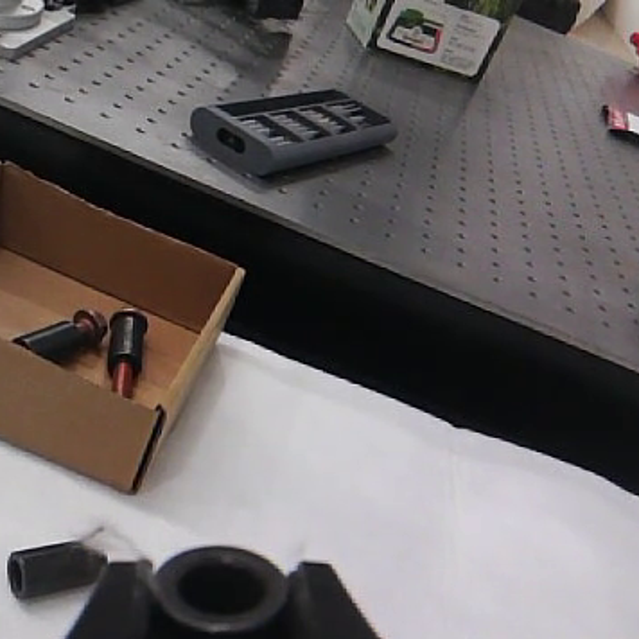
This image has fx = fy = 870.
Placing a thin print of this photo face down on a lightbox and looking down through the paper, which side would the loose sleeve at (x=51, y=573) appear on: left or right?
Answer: right
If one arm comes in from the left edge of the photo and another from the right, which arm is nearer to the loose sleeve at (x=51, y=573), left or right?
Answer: left
